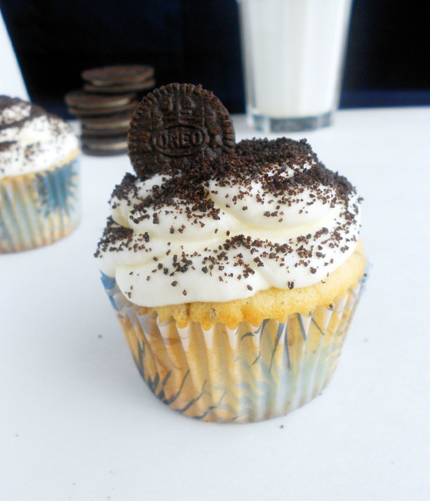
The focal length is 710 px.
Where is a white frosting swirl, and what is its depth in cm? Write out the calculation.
Pixel: (230, 233)
Endpoints: (96, 254), (357, 215)
Size in the image = √((357 − 96)² + (254 − 215)²) = 264 px
Actual size ≈ 6.8 cm
Depth = focal length × actual size ÷ size in the image = 710 × 6.8 ÷ 264 = 18.3 cm
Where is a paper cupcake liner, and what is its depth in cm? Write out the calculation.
Pixel: (237, 360)
Endpoints: (134, 358), (338, 356)
Size in the image = √((338 − 134)² + (358 − 356)²) = 204 px
Actual size ≈ 5.6 cm
Depth = focal length × actual size ÷ size in the image = 710 × 5.6 ÷ 204 = 19.5 cm
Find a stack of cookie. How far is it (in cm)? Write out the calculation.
Pixel: (108, 105)
Endpoints: (85, 152), (128, 65)
Size in the image = √((128 − 85)² + (152 − 65)²) = 97 px
Actual size ≈ 5.4 cm
Depth = focal length × actual size ÷ size in the image = 710 × 5.4 ÷ 97 = 39.5 cm
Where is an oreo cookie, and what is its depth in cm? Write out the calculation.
Pixel: (178, 128)
Endpoints: (128, 146), (227, 112)
Size in the image = √((227 − 128)² + (146 − 112)²) = 105 px
Actual size ≈ 2.9 cm
Depth = focal length × actual size ÷ size in the image = 710 × 2.9 ÷ 105 = 19.6 cm
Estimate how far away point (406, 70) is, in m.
0.454
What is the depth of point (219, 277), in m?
0.174
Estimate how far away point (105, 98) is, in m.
0.390
